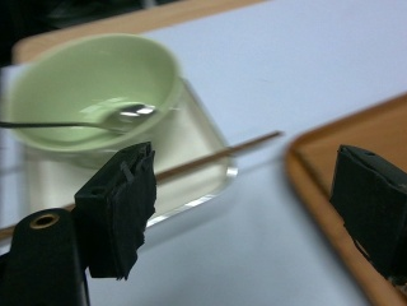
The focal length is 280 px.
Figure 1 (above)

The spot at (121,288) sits 18 cm from the camera.
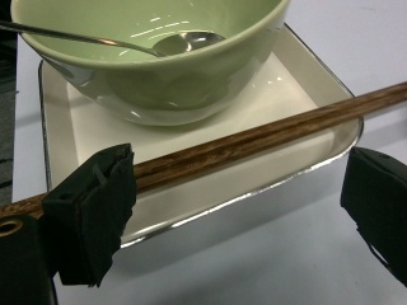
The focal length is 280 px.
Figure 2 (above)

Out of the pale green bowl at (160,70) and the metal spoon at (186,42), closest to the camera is the pale green bowl.
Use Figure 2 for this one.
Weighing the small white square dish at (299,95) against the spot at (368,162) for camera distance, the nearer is the spot at (368,162).
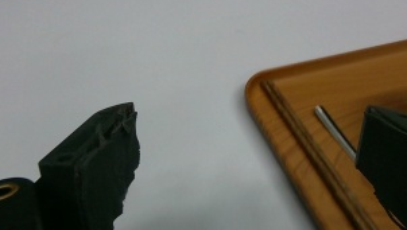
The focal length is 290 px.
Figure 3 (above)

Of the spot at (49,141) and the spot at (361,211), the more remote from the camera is the spot at (49,141).
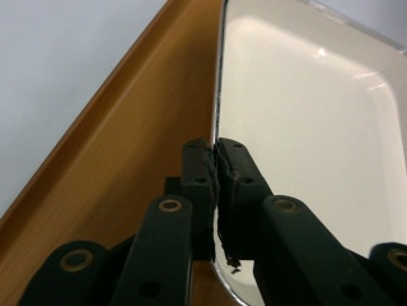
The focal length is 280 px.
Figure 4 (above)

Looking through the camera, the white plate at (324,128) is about 18 cm away.
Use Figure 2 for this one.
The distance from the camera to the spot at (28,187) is 15 cm.
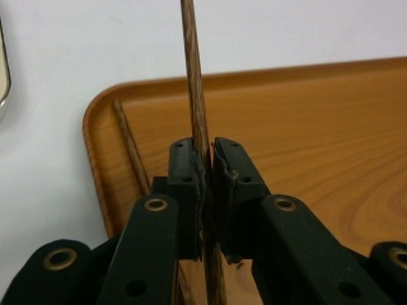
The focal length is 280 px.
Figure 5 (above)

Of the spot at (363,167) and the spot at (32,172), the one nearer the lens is the spot at (32,172).
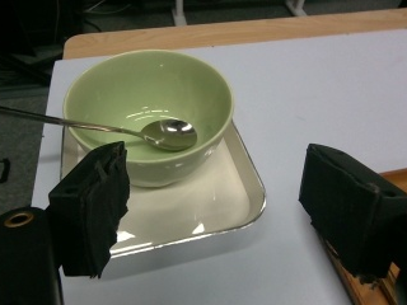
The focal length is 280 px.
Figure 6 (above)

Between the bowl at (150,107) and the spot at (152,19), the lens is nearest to the bowl at (150,107).
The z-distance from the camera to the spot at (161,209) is 21 cm.
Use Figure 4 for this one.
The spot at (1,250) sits 12 cm from the camera.
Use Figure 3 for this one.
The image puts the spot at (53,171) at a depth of 7 cm.
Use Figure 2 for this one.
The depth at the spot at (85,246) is 7 cm.
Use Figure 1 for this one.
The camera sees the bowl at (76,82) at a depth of 24 cm.
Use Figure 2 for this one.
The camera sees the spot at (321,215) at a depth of 12 cm.
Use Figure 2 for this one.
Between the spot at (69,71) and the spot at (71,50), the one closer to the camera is the spot at (69,71).
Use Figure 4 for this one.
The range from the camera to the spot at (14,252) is 12 cm.
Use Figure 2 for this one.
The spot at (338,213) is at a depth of 12 cm.
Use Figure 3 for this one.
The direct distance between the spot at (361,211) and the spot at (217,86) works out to 15 cm.
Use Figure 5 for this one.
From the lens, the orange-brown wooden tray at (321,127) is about 21 cm away.
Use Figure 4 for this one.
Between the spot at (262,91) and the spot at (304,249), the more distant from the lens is the spot at (262,91).
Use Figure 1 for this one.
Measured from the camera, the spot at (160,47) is 22 cm away.
